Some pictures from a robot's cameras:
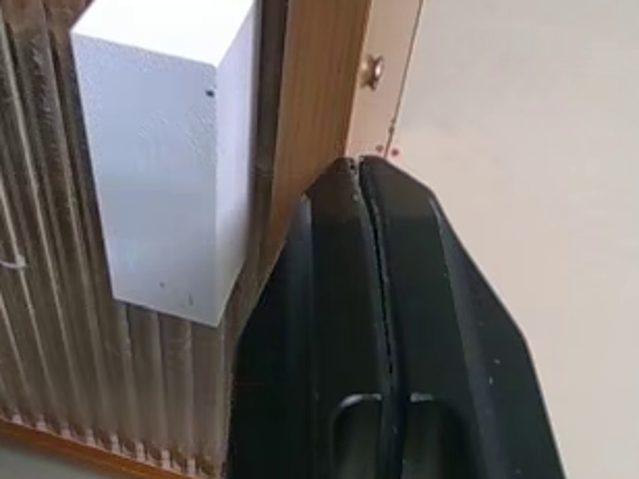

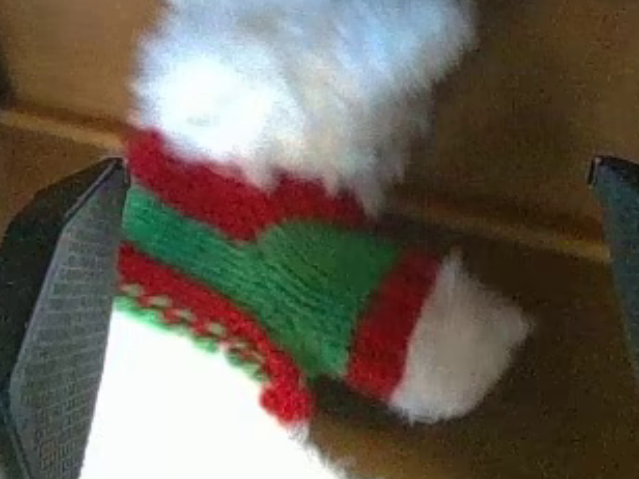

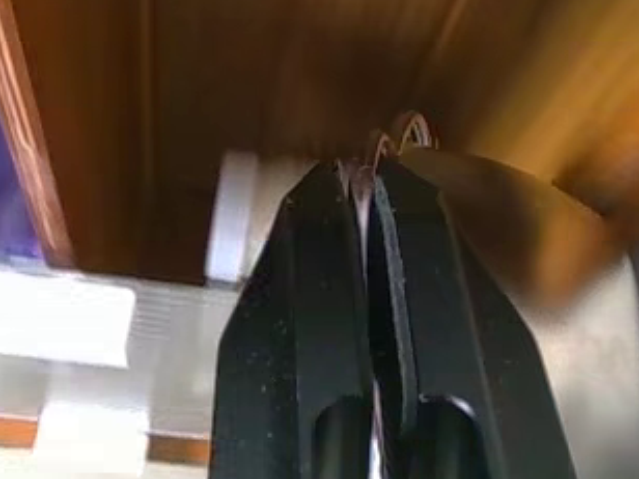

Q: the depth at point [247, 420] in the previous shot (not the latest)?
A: 18.5 cm.
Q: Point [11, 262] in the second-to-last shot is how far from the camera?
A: 8.4 cm.
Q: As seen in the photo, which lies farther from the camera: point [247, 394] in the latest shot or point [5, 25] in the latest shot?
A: Point [5, 25] in the latest shot.
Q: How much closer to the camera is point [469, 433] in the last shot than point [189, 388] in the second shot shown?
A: 11.3 cm.
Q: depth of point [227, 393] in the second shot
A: 18.6 cm.
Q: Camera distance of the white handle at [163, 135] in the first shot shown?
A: 9.0 cm.
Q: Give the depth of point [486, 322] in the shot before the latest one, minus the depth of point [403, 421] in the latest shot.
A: 13.3 cm.
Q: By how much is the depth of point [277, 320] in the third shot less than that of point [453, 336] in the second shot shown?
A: 11.9 cm.
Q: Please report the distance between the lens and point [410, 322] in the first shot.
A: 7.7 cm.
